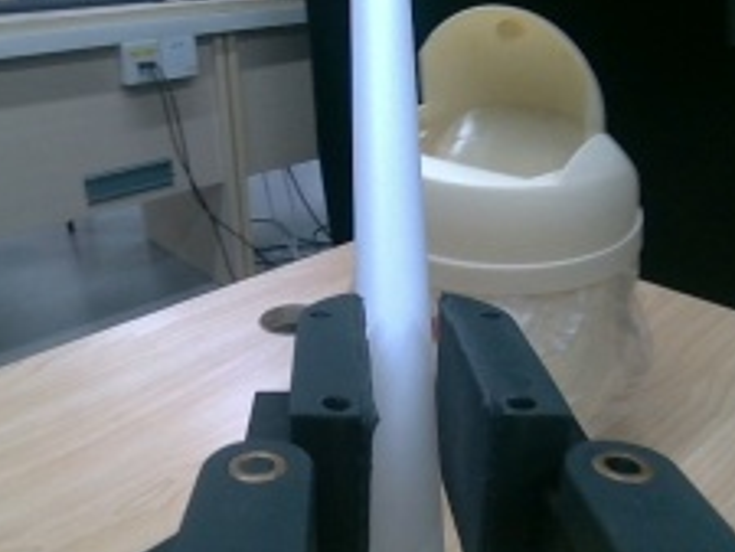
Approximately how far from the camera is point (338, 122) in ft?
4.620

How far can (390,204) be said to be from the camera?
0.123 m

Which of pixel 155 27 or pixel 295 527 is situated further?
pixel 155 27

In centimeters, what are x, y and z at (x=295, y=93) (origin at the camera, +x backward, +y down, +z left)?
(-174.3, -44.3, 17.7)

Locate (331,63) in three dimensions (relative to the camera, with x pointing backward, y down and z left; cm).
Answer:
(-135.7, -39.8, 7.0)

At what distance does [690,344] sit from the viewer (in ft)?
1.674

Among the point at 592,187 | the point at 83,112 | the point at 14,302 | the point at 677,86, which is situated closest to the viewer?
the point at 592,187

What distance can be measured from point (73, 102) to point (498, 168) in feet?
4.273

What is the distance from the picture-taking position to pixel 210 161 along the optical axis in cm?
165.9

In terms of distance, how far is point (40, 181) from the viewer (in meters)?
1.421

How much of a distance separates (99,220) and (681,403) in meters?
2.187

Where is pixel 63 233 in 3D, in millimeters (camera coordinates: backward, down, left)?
(-2207, -135, 966)

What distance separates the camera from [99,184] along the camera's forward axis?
1.504m

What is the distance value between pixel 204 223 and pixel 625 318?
1603mm

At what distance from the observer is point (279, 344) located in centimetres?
50.9

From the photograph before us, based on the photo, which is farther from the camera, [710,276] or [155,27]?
[155,27]

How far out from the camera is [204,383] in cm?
46.1

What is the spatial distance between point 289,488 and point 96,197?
5.129 ft

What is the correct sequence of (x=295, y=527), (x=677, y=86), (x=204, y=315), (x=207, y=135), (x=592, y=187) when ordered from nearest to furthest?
1. (x=295, y=527)
2. (x=592, y=187)
3. (x=204, y=315)
4. (x=677, y=86)
5. (x=207, y=135)

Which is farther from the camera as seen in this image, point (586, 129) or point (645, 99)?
point (645, 99)

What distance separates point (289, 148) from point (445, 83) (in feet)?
4.818

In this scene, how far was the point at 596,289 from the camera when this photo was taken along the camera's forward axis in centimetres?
32.6
